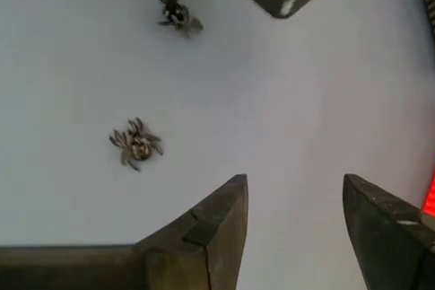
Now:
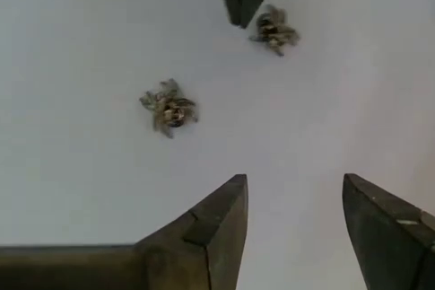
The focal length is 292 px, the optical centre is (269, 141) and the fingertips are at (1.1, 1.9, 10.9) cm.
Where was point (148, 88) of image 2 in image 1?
[116, 127]
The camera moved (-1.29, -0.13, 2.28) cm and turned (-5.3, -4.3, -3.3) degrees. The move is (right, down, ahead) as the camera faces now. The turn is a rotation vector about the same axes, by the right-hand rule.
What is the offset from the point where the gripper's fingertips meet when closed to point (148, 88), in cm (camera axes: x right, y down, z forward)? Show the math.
Same point in image 1: (116, 127)
Lens distortion: small
Corrected for the turn = (116, 127) rotated by (5.3, 4.3, 3.3) degrees = (143, 93)
Parallax in x = 143 - 148 = -5 px, too small to triangulate
Estimated depth ≈ 17.1 cm
Right of the camera = (x - centre x) · depth / focal length = (148 - 269) · 17.1 / 292 = -7.1 cm
Down from the camera = (y - centre y) · depth / focal length = (88 - 141) · 17.1 / 292 = -3.1 cm
From the fingertips = (right, down, depth) - fingertips = (-7.1, -3.1, 17.1) - (1.1, 1.9, 10.9) = (-8.2, -5.0, 6.2) cm
Between the fingers? no
